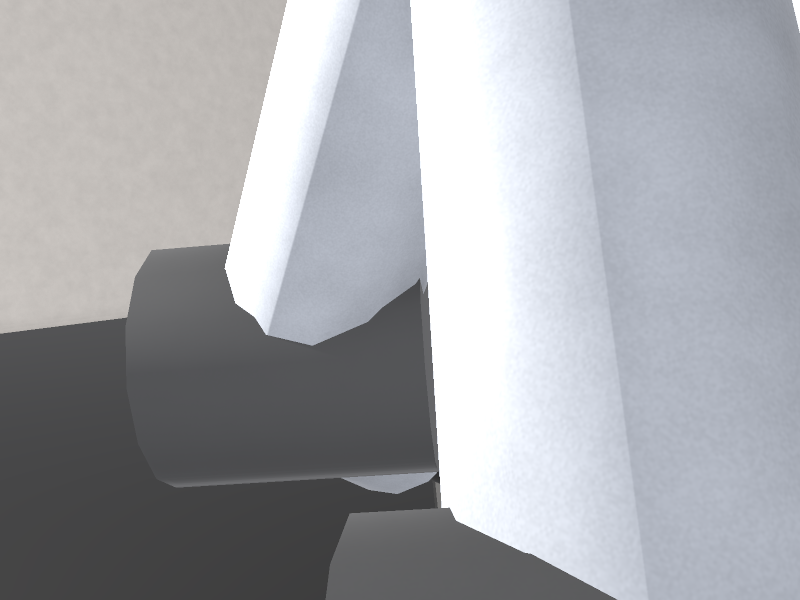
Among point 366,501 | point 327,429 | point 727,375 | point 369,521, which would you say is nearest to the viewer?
point 727,375

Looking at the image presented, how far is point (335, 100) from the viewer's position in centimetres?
24.6

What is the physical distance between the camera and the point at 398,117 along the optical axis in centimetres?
24.7

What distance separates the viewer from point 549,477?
117 mm

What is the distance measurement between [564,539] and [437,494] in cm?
30.4

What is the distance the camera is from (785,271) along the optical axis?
12.1cm

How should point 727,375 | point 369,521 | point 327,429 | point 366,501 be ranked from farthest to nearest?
point 366,501 → point 327,429 → point 369,521 → point 727,375

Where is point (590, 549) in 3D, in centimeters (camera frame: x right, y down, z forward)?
(2.5, 3.3, 11.2)

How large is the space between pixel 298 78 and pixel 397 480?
0.18 metres

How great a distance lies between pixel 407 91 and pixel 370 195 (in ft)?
0.11

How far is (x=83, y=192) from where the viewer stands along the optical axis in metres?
3.63

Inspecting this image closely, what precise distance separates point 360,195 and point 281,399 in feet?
0.26

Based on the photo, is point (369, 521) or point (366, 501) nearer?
point (369, 521)

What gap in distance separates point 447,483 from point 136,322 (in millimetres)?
185

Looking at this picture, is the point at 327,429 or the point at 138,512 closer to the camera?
the point at 327,429

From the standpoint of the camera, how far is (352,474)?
320 mm

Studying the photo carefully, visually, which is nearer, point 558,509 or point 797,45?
point 558,509

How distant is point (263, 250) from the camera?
0.28 m

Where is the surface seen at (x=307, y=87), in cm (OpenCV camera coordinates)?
(-2.7, -6.3, 25.1)

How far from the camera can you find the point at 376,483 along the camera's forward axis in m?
0.35

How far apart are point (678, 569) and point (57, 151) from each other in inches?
149.91

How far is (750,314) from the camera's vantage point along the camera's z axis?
0.12 m

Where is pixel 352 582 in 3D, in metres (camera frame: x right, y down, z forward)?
(-0.006, 0.039, 0.115)
